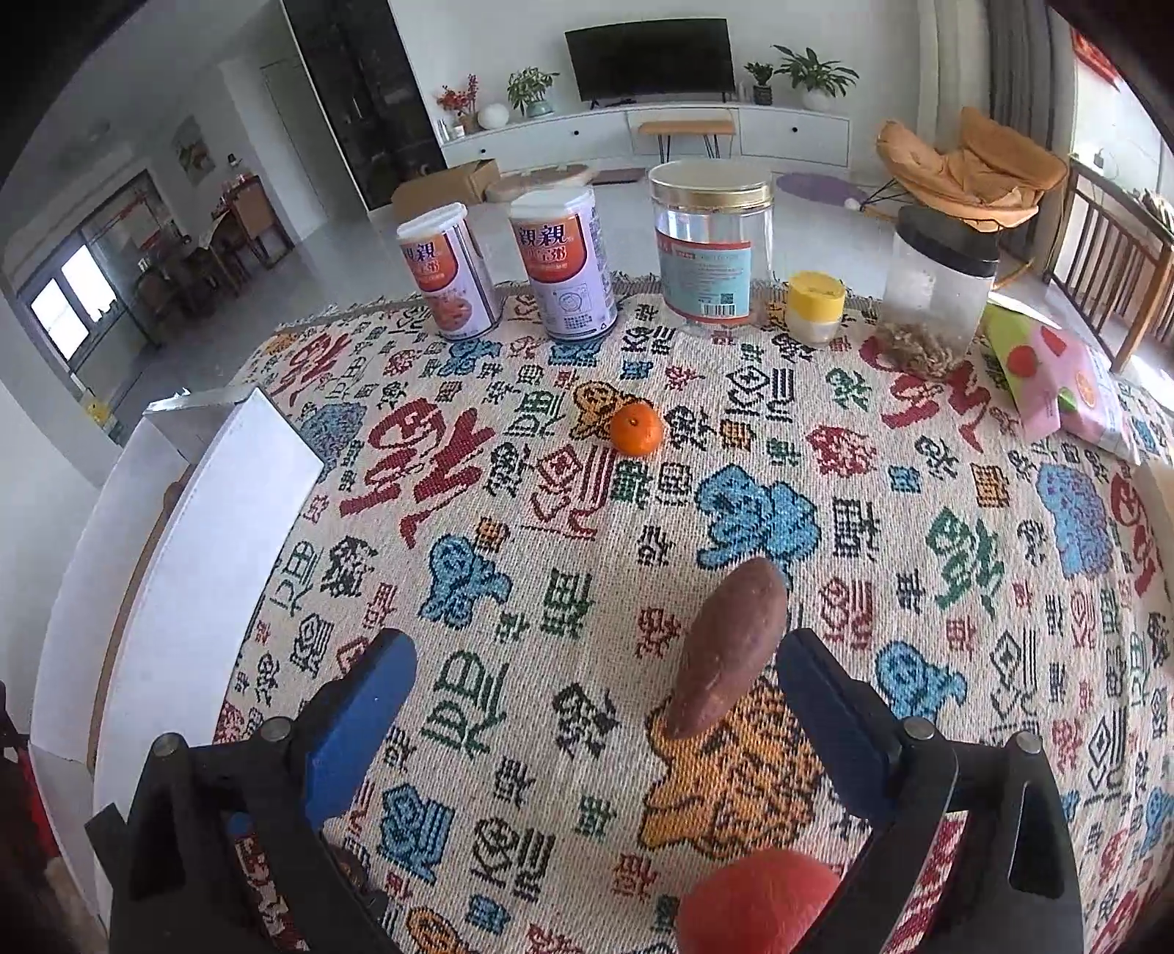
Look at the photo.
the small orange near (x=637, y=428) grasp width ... 3 cm
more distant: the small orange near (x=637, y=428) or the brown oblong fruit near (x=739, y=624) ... the small orange
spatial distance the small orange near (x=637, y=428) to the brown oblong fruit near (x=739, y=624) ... 13 cm
